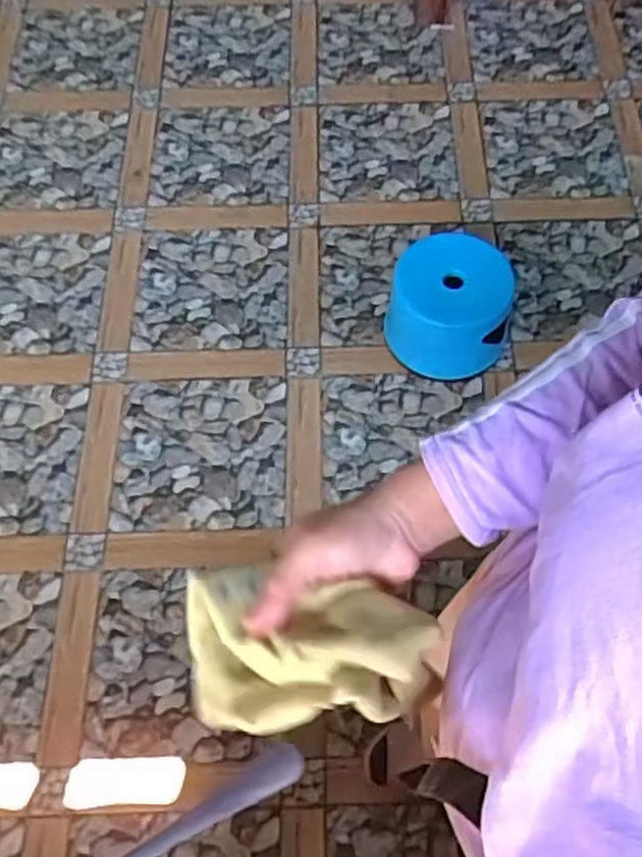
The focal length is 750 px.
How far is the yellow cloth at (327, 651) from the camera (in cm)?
37.6
